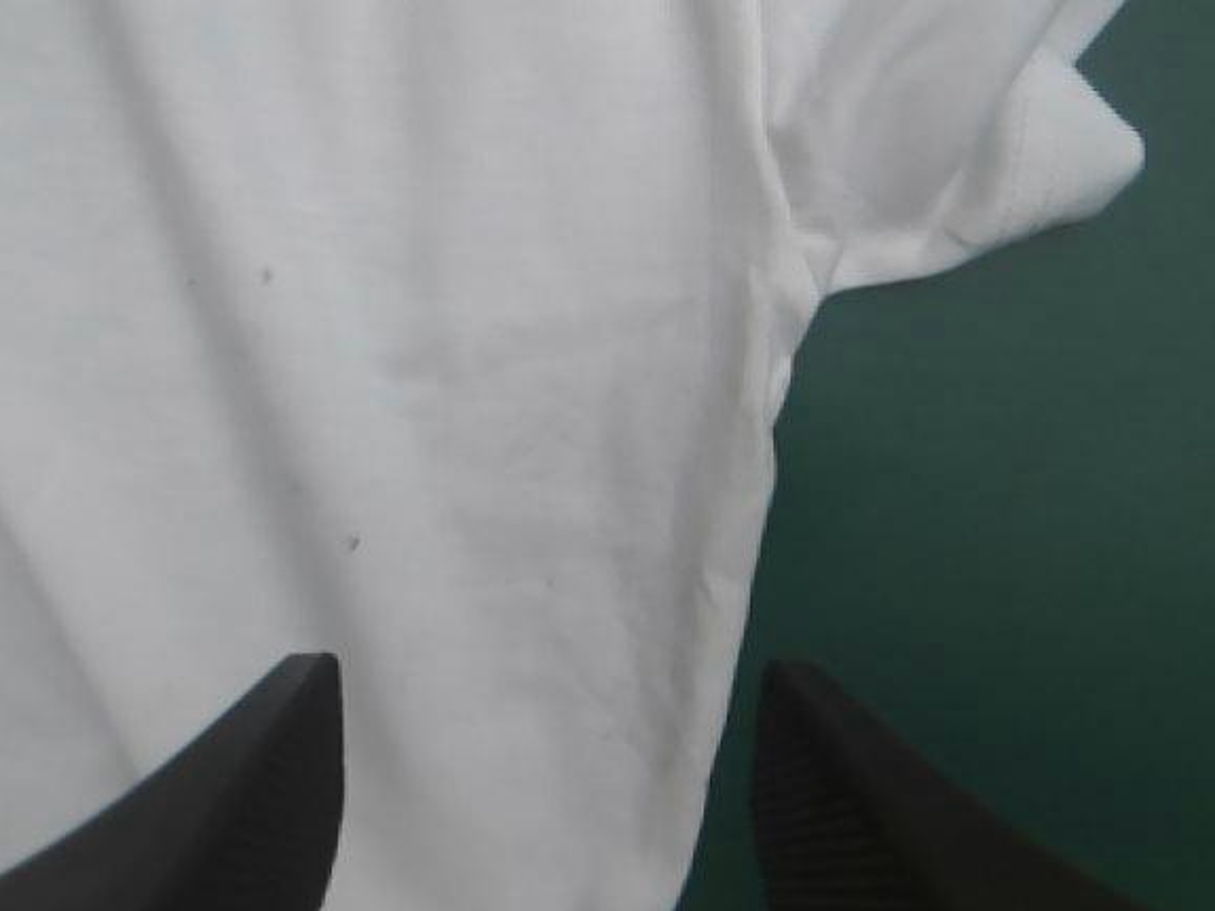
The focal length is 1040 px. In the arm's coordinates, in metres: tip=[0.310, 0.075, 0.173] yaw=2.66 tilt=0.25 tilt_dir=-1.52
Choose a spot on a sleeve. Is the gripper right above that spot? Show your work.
Sleeve: at (941, 132)
Where the gripper would land: (600, 551)
Offset right in the picture ≈ 0.060 m
Offset up in the picture ≈ 0.082 m
Picture right, in the arm's axes = (cos(yaw), sin(yaw)) = (cos(2.66), sin(2.66)) = (-0.886, 0.463)
Picture up, in the arm's axes = (-sin(yaw), cos(yaw)) = (-0.463, -0.886)
Move = offset right * picture right + offset up * picture up = 0.060 * (-0.886, 0.463) + 0.082 * (-0.463, -0.886) = (-0.091, -0.045) m
Target = tip + move = (0.310, 0.075) + (-0.091, -0.045) = (0.219, 0.030) m
Length of the move = sqrt((-0.091)^2 + (-0.045)^2) = 0.102 m
Lined up (within 0.02 m)? 0.102 >= 0.02, so no
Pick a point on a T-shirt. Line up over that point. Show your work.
T-shirt: at (358, 328)
Where the gripper would land: (600, 551)
Offset right in the picture ≈ -0.050 m
Offset up in the picture ≈ 0.044 m
Picture right, in the arm's axes = (cos(yaw), sin(yaw)) = (cos(2.66), sin(2.66)) = (-0.886, 0.463)
Picture up, in the arm's axes = (-sin(yaw), cos(yaw)) = (-0.463, -0.886)
Move = offset right * picture right + offset up * picture up = -0.050 * (-0.886, 0.463) + 0.044 * (-0.463, -0.886) = (0.024, -0.062) m
Target = tip + move = (0.310, 0.075) + (0.024, -0.062) = (0.334, 0.013) m
Length of the move = sqrt(0.024^2 + (-0.062)^2) = 0.066 m
Lined up before moving (within 0.02 m)? 0.066 >= 0.02, so no
